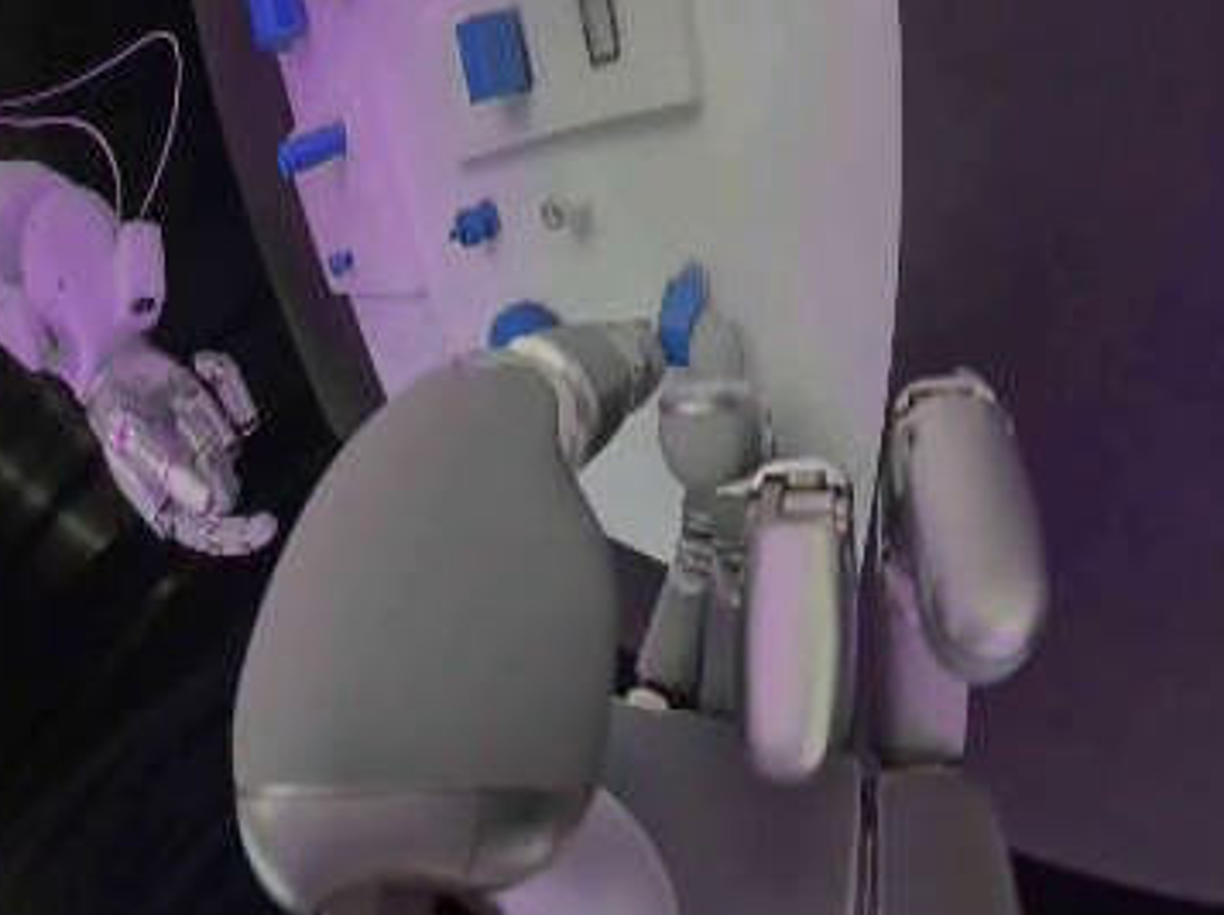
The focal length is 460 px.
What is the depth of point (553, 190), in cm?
16.0
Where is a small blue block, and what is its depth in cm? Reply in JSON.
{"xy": [495, 59], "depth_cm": 12.1}
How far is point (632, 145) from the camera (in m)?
0.133
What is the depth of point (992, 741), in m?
0.150
